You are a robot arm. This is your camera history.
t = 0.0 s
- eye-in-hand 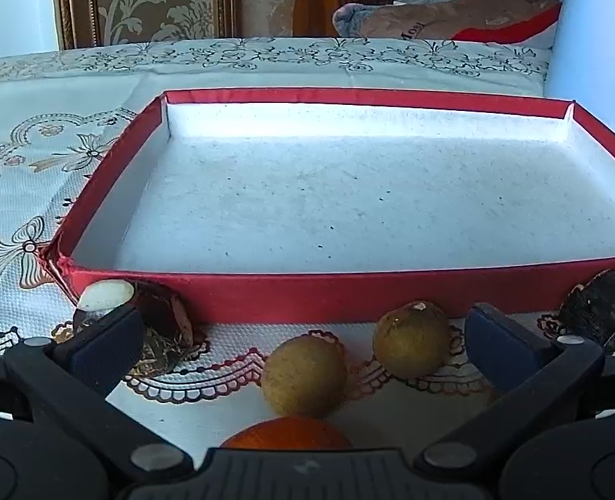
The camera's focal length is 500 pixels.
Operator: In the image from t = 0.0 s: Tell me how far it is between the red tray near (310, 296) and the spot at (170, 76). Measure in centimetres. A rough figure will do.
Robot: It's about 35 cm.
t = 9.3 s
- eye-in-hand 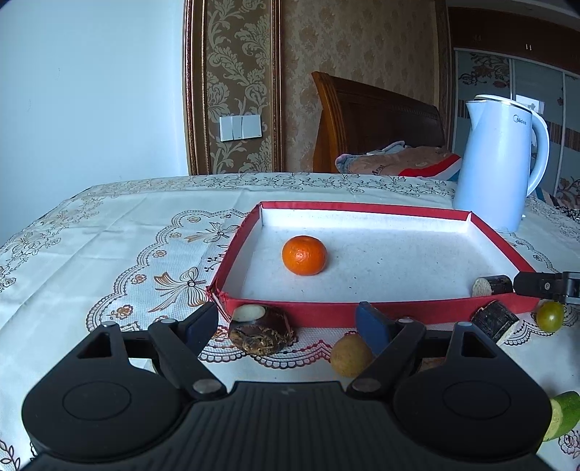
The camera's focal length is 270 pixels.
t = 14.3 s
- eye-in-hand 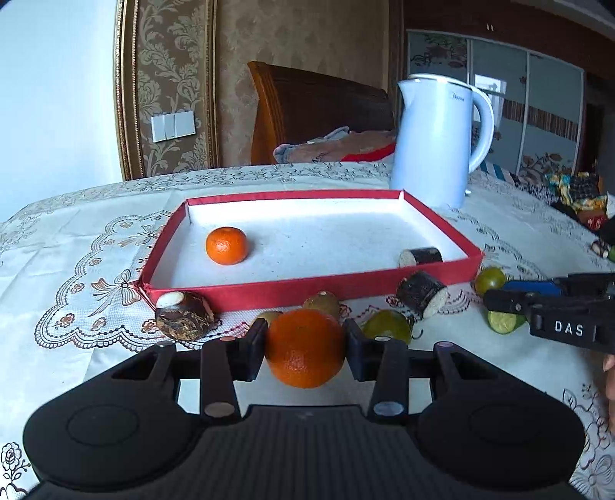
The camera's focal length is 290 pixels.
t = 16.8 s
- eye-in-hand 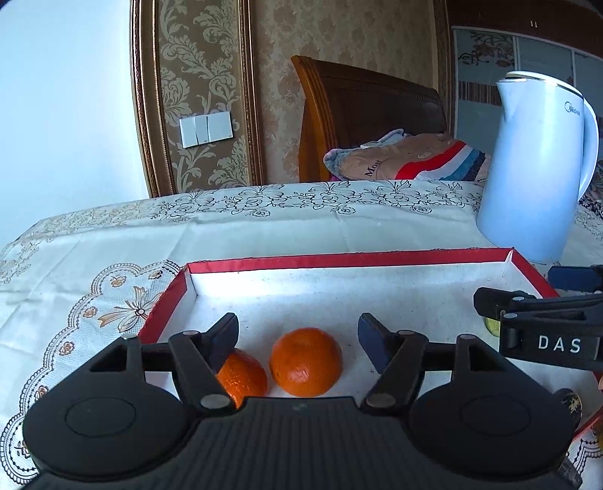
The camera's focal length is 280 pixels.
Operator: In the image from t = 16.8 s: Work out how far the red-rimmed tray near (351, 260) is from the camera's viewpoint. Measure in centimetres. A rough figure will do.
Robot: The depth is 23 cm.
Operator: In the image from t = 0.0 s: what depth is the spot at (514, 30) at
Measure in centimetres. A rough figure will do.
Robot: The depth is 123 cm.
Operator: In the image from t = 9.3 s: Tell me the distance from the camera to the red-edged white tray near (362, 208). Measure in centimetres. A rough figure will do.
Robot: That's 35 cm.
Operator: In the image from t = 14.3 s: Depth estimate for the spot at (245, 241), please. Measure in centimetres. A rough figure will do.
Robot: It's about 29 cm away.
